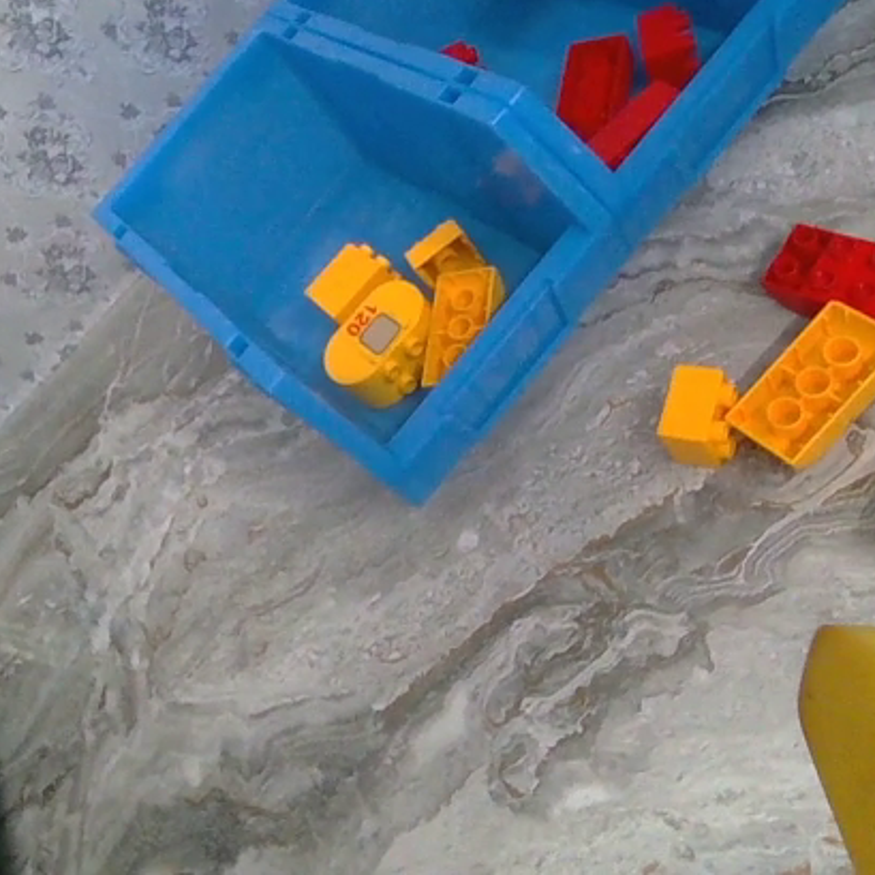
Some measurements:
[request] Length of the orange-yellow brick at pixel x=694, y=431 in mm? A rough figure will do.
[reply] About 41 millimeters.
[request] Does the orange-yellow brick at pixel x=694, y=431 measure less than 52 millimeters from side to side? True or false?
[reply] True.
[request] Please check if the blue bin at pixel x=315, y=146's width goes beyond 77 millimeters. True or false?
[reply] True.
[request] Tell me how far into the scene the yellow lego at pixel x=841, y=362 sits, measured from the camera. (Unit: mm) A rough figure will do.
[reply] About 327 millimeters.
